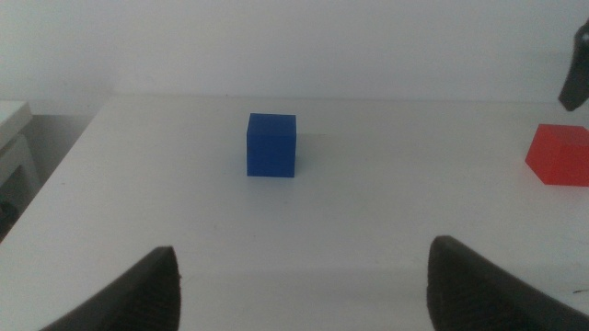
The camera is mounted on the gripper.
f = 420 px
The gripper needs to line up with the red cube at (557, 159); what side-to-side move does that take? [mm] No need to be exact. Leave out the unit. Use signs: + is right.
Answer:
271
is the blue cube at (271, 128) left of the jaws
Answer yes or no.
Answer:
Yes.
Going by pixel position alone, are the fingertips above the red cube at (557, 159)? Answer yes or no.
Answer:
No.
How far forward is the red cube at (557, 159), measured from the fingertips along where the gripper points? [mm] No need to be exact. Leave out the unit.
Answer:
310
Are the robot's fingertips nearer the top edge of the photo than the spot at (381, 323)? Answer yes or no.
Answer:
Yes.
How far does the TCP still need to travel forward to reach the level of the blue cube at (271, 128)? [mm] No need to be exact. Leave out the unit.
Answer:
308
